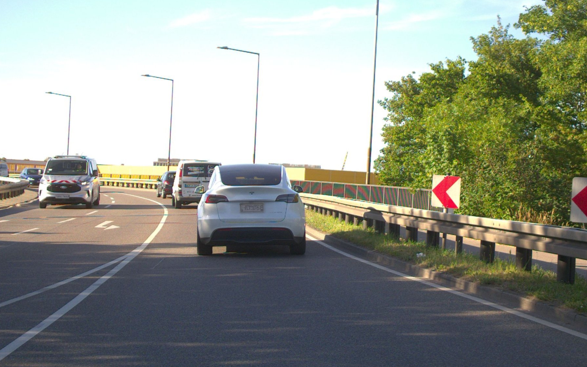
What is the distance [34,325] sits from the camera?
11.2m

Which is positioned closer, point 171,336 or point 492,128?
point 171,336

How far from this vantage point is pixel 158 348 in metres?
9.73

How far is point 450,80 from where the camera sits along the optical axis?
40377 millimetres

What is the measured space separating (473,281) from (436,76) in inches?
1055

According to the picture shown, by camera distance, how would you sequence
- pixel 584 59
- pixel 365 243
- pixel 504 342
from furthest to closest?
pixel 584 59, pixel 365 243, pixel 504 342

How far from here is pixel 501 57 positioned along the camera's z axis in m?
40.2

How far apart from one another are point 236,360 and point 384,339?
1842mm

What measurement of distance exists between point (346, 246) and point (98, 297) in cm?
920

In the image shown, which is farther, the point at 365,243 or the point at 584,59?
the point at 584,59

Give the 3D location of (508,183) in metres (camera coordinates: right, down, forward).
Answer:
(5.27, 0.00, 27.53)

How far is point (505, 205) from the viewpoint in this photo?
2705cm

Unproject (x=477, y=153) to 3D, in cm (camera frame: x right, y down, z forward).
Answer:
(474, -75, 2881)

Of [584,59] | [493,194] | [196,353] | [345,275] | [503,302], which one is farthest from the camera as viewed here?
[584,59]

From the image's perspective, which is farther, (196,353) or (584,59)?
(584,59)

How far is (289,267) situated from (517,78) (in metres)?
22.4

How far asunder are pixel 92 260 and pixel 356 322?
28.3 ft

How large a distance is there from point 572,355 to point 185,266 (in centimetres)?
939

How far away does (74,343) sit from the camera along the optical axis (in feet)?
32.6

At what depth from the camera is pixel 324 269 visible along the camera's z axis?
1729cm

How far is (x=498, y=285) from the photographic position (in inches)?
531

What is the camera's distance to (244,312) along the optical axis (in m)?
12.2

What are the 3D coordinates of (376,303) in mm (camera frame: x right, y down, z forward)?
(965, 1381, 12923)
